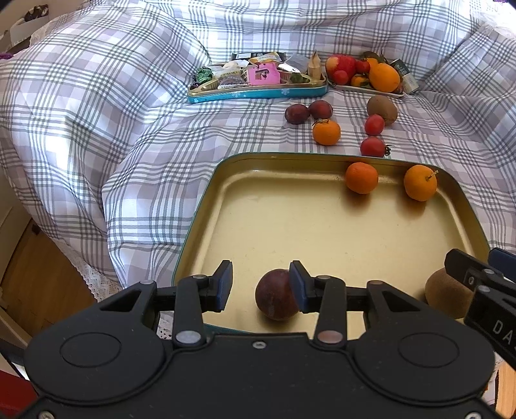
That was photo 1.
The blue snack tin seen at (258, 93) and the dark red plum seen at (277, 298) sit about 412 millimetres from each other.
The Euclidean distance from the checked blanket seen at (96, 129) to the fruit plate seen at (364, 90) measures 544 millimetres.
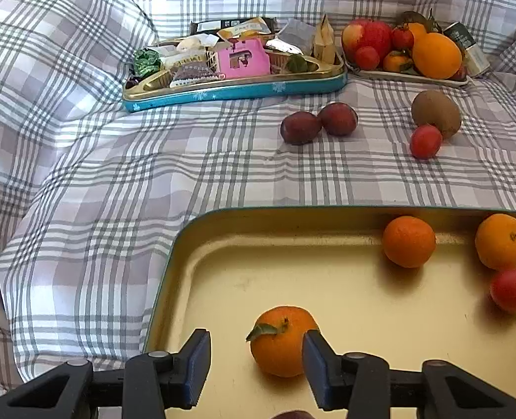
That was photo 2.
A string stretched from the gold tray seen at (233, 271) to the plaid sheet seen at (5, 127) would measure 321 millimetres.
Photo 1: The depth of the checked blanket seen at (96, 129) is 337 millimetres.
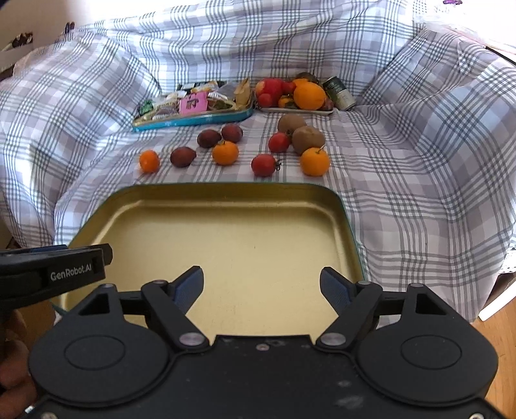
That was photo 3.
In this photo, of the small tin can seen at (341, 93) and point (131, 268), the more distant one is the small tin can seen at (341, 93).
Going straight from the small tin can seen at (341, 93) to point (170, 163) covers 457 millimetres.
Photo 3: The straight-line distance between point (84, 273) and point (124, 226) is 196 millimetres.
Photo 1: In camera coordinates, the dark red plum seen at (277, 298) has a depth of 161 millimetres.
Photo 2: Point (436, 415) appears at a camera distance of 63 millimetres.
